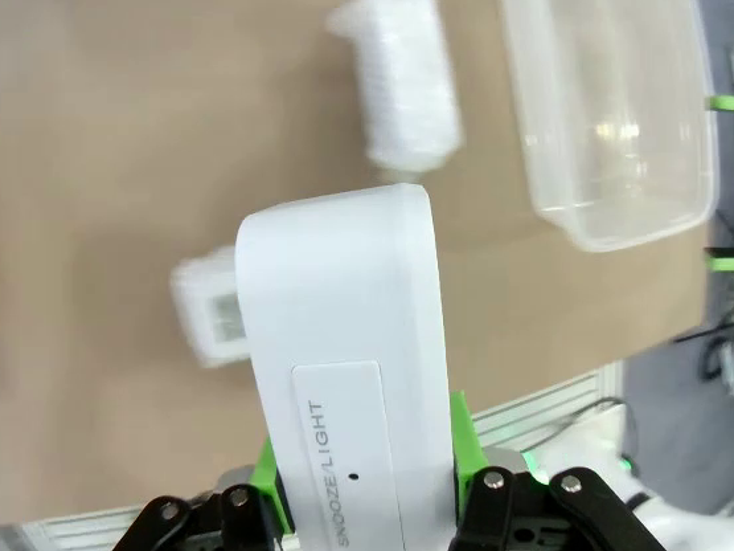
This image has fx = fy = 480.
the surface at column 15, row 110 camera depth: 34.9cm
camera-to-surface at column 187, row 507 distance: 10.0cm
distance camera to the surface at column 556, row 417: 74.4cm
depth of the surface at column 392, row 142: 36.8cm
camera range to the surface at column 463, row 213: 47.2cm
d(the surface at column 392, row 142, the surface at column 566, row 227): 18.2cm
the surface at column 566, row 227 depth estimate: 41.8cm
